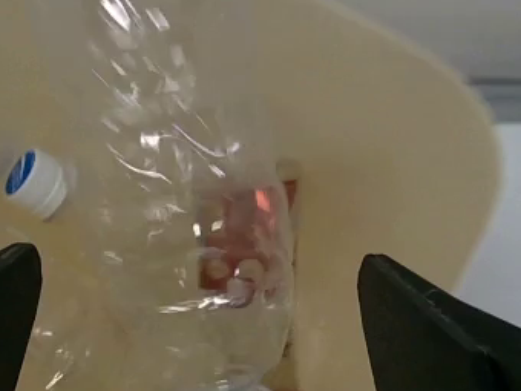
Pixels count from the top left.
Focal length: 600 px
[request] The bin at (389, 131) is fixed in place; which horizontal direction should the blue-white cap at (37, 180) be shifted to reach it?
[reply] Right.
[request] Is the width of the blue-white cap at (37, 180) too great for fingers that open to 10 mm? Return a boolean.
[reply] True
